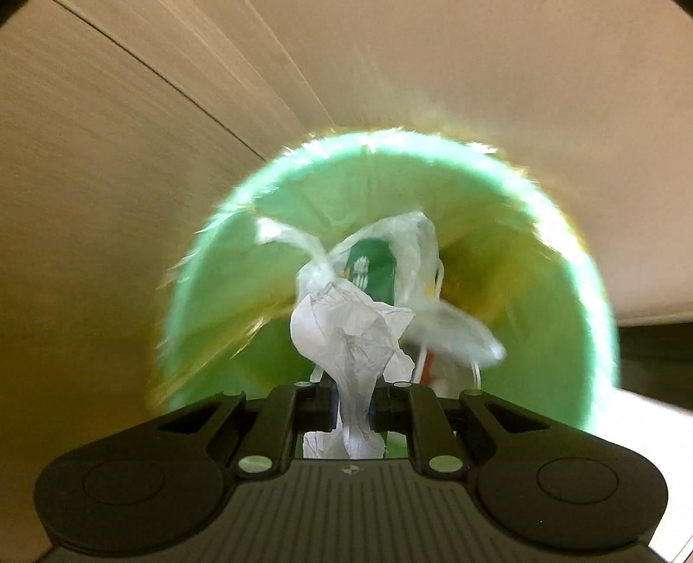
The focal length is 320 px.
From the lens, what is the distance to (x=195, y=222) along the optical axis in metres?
0.224

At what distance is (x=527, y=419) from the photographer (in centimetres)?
6.6

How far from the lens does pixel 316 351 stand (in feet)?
0.350

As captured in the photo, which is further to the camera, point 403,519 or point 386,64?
point 386,64

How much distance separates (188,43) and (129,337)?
0.698 feet

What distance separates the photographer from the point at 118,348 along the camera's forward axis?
196 mm

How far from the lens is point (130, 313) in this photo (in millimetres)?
198

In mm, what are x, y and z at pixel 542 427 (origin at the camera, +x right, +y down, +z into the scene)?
(44, 32, 60)

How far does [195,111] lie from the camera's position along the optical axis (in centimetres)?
17.5

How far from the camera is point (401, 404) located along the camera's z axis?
0.299 ft

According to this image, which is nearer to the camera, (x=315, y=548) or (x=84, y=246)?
(x=315, y=548)

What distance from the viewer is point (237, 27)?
144 mm

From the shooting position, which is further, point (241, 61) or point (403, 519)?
point (241, 61)

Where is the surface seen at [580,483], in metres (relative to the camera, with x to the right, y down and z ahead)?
(0.043, 0.037, 0.041)

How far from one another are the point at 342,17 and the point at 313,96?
0.284 ft

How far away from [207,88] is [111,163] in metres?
0.081

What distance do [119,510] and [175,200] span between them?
214 millimetres
